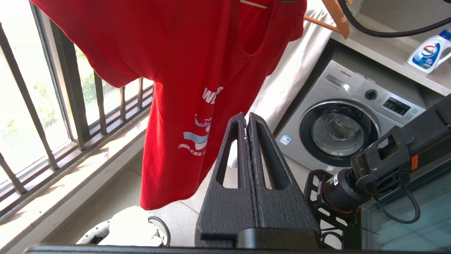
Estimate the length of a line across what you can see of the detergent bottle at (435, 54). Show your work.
True size ≈ 15.1 cm
Endpoints: (425, 40), (442, 63)
Apparent size = √((442 − 425)² + (63 − 40)²) = 29 px
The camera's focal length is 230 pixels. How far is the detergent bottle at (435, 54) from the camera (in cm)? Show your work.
Depth = focal length × true size / apparent size = 230 × 15.1 / 29 = 119.8 cm
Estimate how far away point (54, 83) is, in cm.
83.1
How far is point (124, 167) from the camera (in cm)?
129.1
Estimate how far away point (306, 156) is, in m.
1.651
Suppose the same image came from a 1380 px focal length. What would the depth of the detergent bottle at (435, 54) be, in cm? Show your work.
Depth = focal length × true size / apparent size = 1380 × 15.1 / 29 = 718.6 cm
